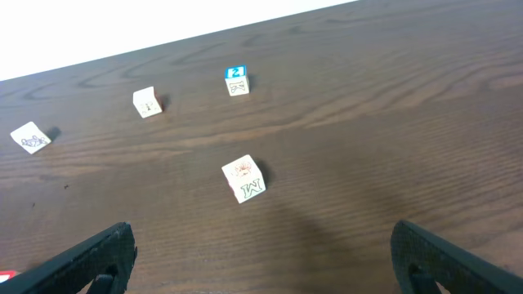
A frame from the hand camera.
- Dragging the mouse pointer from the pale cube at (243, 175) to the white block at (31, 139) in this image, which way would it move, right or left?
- left
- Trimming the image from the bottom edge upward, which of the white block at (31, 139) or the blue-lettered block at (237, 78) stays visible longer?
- the blue-lettered block
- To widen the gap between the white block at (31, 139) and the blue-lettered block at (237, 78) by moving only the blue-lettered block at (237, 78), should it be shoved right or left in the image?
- right
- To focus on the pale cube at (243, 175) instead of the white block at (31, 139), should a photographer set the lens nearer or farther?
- nearer
